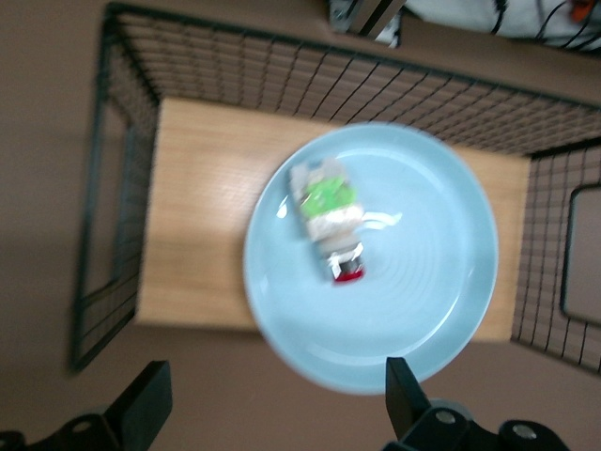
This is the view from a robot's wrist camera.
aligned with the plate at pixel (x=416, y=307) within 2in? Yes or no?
no
